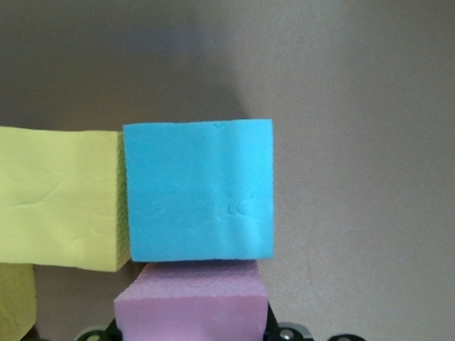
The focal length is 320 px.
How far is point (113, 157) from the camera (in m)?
0.13
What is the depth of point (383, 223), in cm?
18.8
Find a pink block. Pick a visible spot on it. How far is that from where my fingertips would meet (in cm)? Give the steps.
Where the fingertips would meet: pixel (199, 303), depth ≈ 16.4 cm
Pink block: pixel (190, 327), depth ≈ 11.2 cm
Ahead = object depth - fingertip depth = 11.2 - 16.4 = -5.2 cm
Right of the fingertips ≈ 0.0 cm
Down from the fingertips ≈ -1.0 cm
Straight-line distance = √(ahead² + right² + down²) = √((-5.2)² + 0.0² + (-1.0)²) = 5.3 cm
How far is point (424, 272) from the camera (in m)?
0.19
